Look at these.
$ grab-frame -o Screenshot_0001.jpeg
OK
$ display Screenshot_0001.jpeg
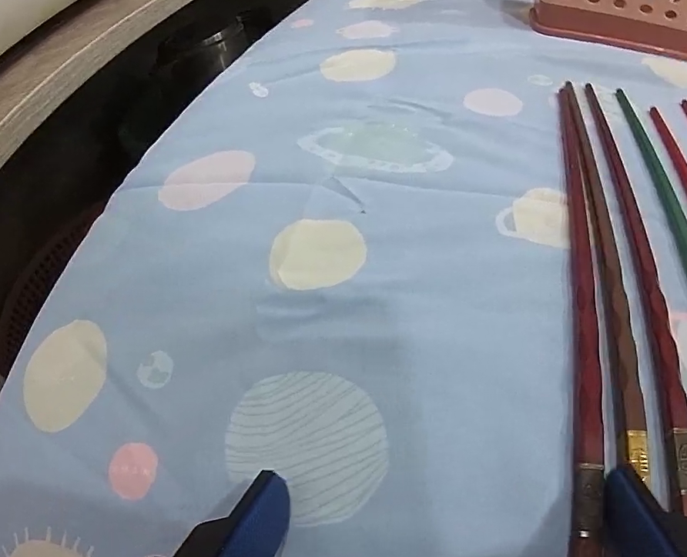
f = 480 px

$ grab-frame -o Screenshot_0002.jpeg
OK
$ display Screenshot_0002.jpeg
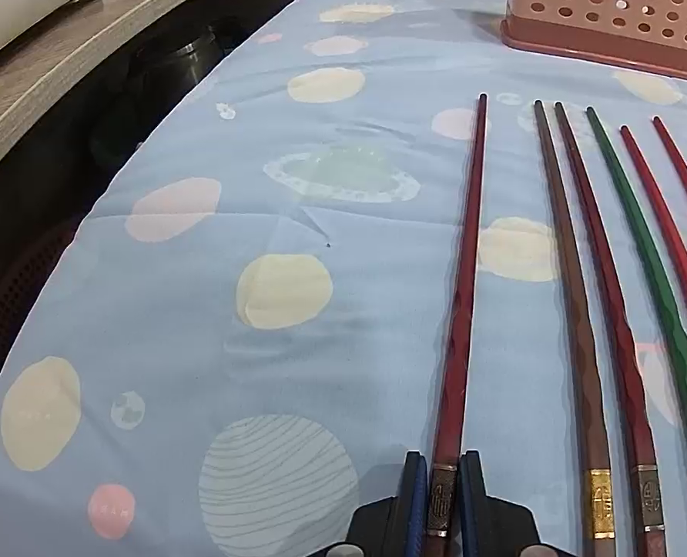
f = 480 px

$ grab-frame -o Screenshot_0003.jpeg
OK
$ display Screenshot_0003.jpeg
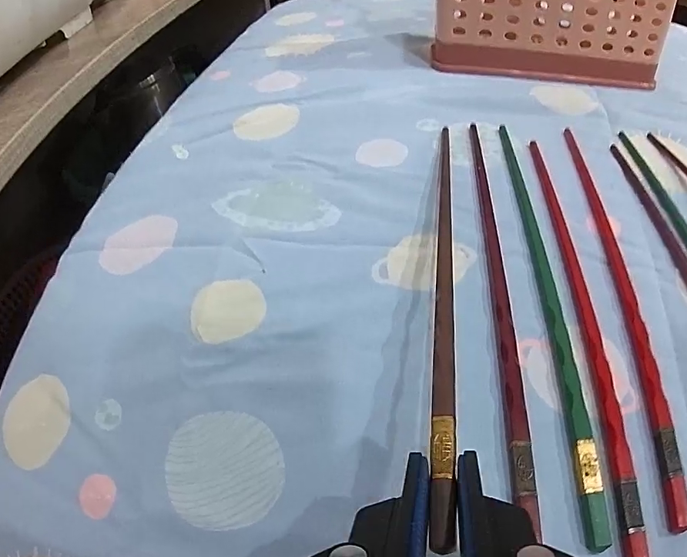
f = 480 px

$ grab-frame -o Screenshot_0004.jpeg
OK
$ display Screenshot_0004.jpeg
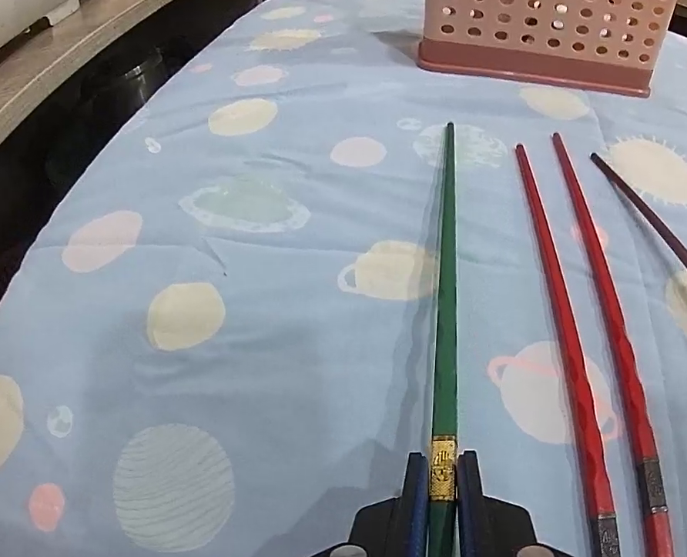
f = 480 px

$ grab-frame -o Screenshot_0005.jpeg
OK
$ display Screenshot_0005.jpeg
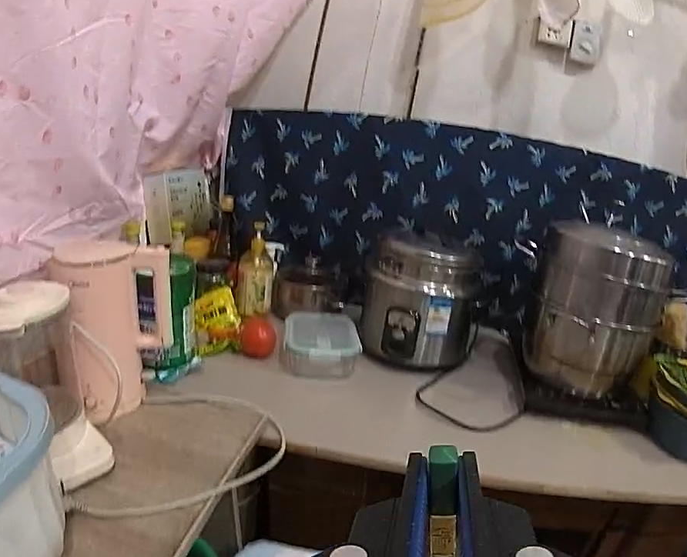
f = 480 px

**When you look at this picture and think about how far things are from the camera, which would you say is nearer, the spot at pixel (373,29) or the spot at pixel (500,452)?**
the spot at pixel (500,452)

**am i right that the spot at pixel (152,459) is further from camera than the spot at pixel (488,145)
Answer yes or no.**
no

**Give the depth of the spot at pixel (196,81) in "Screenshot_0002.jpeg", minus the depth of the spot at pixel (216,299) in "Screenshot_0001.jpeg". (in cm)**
39.9 centimeters

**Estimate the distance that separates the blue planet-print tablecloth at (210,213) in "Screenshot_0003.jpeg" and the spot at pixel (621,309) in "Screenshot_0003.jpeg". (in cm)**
21.1 centimeters

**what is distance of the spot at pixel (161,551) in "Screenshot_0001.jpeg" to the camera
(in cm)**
11.3 centimeters

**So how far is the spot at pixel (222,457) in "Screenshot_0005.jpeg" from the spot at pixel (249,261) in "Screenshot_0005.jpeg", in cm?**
57.2 centimeters

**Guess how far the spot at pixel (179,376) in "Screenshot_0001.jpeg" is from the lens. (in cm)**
14.9 centimeters

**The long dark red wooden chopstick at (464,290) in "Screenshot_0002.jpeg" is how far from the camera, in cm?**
15.8 centimeters

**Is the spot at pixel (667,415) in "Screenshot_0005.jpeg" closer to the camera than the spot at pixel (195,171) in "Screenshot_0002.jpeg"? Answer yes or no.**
no

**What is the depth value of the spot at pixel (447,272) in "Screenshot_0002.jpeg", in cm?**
16.5 centimeters

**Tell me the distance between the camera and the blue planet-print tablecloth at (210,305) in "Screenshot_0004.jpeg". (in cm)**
19.3 centimeters

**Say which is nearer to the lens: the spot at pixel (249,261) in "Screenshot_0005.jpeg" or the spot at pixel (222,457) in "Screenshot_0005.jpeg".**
the spot at pixel (222,457) in "Screenshot_0005.jpeg"

